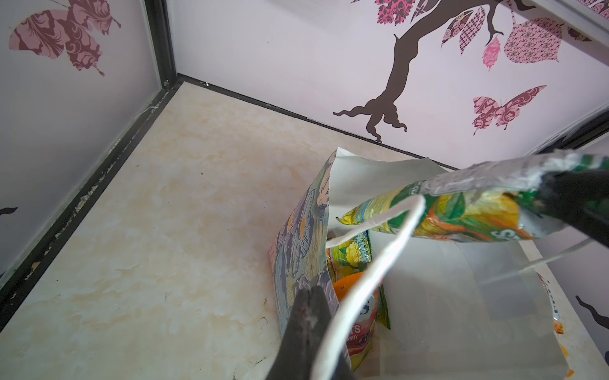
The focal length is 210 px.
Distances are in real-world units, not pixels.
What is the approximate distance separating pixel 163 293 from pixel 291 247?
9.06 inches

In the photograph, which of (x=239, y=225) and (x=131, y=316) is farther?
(x=239, y=225)

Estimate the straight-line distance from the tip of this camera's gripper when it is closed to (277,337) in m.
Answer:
0.286

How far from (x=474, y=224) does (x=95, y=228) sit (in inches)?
17.95

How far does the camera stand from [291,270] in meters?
0.196

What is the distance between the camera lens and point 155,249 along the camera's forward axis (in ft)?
1.071

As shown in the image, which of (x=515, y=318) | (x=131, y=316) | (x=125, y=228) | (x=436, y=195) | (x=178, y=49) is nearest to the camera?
(x=436, y=195)

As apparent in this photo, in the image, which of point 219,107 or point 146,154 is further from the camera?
point 219,107

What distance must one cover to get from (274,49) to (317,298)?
0.571 metres

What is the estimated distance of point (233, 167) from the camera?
454mm

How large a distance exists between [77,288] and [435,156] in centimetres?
93.4

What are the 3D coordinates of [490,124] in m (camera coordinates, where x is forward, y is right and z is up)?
(0.679, 0.585, 0.168)

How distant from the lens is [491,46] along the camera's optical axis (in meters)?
0.517

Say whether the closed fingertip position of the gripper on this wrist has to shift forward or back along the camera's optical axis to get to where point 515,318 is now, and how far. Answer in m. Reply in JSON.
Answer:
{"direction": "forward", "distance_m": 0.084}

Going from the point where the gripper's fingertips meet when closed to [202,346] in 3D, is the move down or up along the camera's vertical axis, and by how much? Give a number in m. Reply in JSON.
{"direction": "down", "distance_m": 0.158}

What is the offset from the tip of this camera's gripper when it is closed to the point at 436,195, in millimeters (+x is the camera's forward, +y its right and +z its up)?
(31, 77, 43)

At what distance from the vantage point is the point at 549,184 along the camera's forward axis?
97 mm

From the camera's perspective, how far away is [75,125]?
0.348 meters

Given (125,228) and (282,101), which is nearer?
(125,228)

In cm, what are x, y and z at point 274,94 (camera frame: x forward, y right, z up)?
(60.9, -9.4, 23.3)

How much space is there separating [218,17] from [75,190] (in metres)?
0.431

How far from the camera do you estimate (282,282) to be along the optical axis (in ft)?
0.773

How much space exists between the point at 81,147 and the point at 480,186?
55.3cm

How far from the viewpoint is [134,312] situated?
281 millimetres

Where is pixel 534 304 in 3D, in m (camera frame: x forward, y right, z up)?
(0.170, 0.182, -0.093)

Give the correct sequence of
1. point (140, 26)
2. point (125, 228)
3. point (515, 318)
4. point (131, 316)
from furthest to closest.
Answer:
1. point (140, 26)
2. point (125, 228)
3. point (131, 316)
4. point (515, 318)

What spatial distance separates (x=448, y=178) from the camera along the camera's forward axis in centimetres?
12.5
